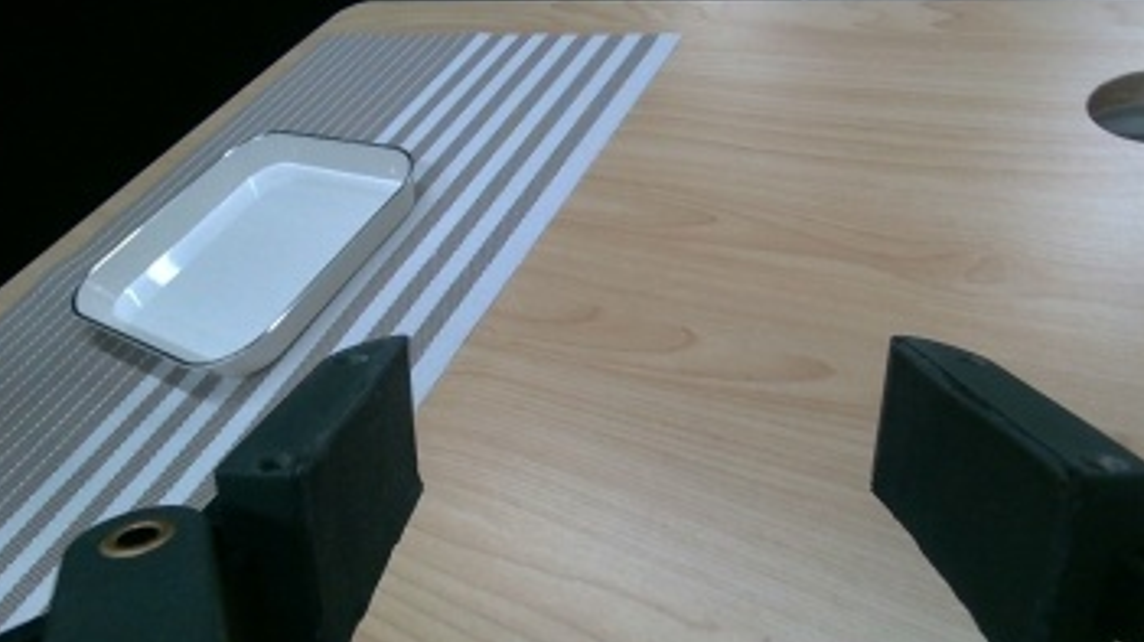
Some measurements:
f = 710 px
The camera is 8.0 inches above the tabletop.
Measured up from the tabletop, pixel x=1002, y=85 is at 0.0 inches.
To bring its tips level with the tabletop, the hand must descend 4.5 inches.
